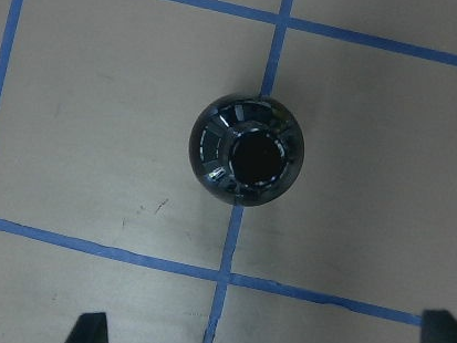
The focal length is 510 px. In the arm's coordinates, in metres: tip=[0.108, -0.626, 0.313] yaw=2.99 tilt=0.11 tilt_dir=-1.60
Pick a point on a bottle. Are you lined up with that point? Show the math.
Bottle: pixel (246, 144)
Where the gripper would land: (239, 202)
Offset right in the image: about -0.002 m
Offset up in the image: about 0.056 m
Image right, in the arm's axes = (cos(yaw), sin(yaw)) = (cos(2.99), sin(2.99)) = (-0.989, 0.151)
Image up, in the arm's axes = (-sin(yaw), cos(yaw)) = (-0.151, -0.989)
Move = offset right * image right + offset up * image up = -0.002 * (-0.989, 0.151) + 0.056 * (-0.151, -0.989) = (-0.006, -0.056) m
Target = tip + move = (0.108, -0.626) + (-0.006, -0.056) = (0.102, -0.682) m
Distance to move = sqrt((-0.006)^2 + (-0.056)^2) = 0.056 m
Lined up (within 0.02 m)? 0.056 >= 0.02, so no
